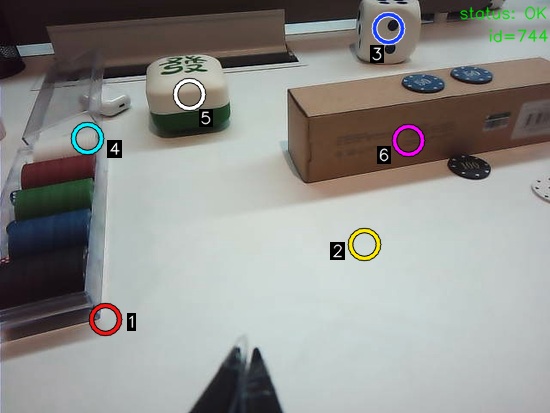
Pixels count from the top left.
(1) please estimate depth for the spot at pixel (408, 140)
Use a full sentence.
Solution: The camera is separated from the spot at pixel (408, 140) by 36.7 cm.
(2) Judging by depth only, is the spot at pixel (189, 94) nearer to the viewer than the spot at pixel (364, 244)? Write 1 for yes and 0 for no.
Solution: 0
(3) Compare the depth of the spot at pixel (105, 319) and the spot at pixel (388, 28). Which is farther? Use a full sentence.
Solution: In terms of distance to the camera, between the spot at pixel (105, 319) and the spot at pixel (388, 28) the larger belongs to the spot at pixel (388, 28).
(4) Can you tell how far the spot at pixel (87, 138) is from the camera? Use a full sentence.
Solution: The spot at pixel (87, 138) appears at a camera distance of 35.9 cm.
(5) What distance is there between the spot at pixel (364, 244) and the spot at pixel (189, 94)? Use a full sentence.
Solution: The segment joining the spot at pixel (364, 244) and the spot at pixel (189, 94) has a length of 24.2 cm.
